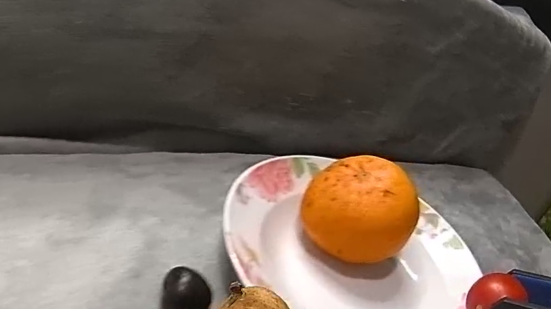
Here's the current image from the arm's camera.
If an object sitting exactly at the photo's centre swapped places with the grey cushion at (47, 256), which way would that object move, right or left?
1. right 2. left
2. left
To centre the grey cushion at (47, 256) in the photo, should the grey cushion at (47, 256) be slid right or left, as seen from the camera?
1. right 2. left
1. right
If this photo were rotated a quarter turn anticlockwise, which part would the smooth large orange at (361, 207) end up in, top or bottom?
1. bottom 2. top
2. top
